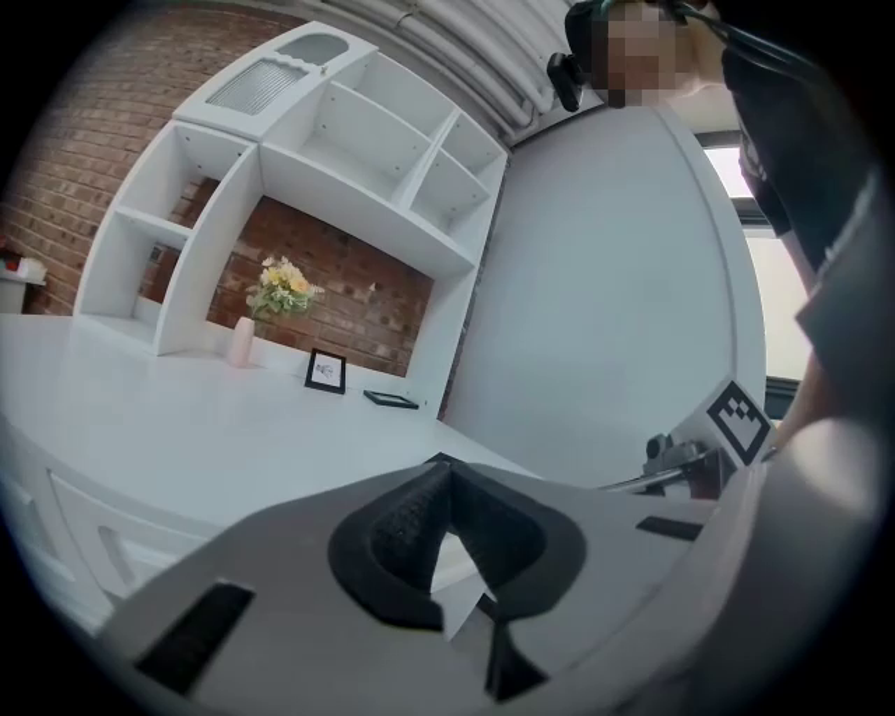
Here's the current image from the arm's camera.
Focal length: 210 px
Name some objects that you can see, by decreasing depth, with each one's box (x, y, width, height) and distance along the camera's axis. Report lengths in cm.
black picture frame: [364, 390, 56, 20], 60.0 cm
yellow flower bouquet: [246, 257, 78, 62], 41.9 cm

